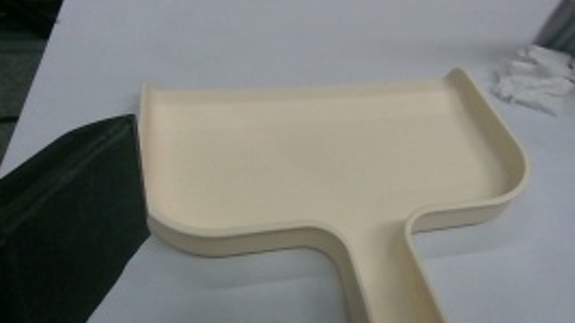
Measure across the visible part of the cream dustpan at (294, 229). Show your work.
True size: about 13.7 cm
Opposite edges: (161, 237), (488, 219)
Apparent size = sqrt((488 - 161)^2 + (237 - 219)^2) = 327 px
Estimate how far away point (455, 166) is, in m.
0.231
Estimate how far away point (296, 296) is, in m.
0.174
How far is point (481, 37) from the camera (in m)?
0.330
